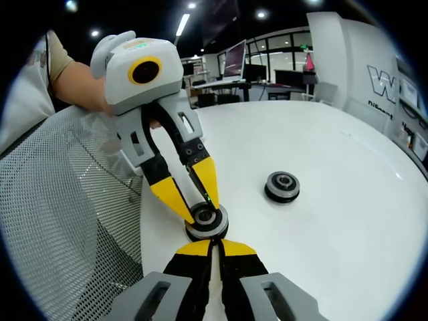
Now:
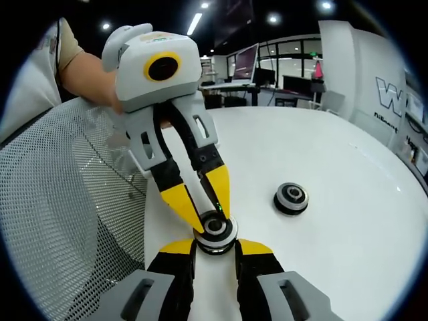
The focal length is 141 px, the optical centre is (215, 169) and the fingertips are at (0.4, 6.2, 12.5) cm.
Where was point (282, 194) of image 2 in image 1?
[272, 183]
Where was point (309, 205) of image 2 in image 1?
[301, 192]
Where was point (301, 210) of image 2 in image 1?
[292, 198]
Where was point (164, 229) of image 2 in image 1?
[159, 225]
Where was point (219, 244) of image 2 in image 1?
[210, 233]
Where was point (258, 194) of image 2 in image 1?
[249, 184]
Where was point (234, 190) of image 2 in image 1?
[223, 182]
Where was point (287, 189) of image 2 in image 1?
[277, 178]
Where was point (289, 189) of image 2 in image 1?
[279, 178]
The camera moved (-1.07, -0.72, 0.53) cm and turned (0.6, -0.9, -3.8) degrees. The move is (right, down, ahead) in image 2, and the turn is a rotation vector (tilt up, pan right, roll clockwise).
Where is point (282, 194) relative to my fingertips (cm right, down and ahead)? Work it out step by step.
Match in image 1: (272, 183)
Lens distortion: small
Corrected for the turn = (272, 183) rotated by (-0.6, 0.9, 3.8) degrees = (274, 188)
Disparity in x = 274 - 282 = -8 px, too small to triangulate
Depth by eye: about 14.7 cm
Right of the camera: about 7.6 cm
Down from the camera: about 2.9 cm
From the fingertips = (right, down, depth) - fingertips = (7.6, 2.9, 14.7) - (0.4, 6.2, 12.5) = (7.2, -3.3, 2.2) cm
Would closing now pinch that exact spot? no
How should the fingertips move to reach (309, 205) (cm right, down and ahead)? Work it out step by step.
Match in image 1: (301, 192)
Lens distortion: too large to triangulate
Depth by eye: about 15.1 cm
Right of the camera: about 12.3 cm
Down from the camera: about 4.8 cm
From the fingertips = (right, down, depth) - fingertips = (12.3, 4.8, 15.1) - (0.4, 6.2, 12.5) = (11.9, -1.4, 2.6) cm
Would closing now pinch that exact spot? no
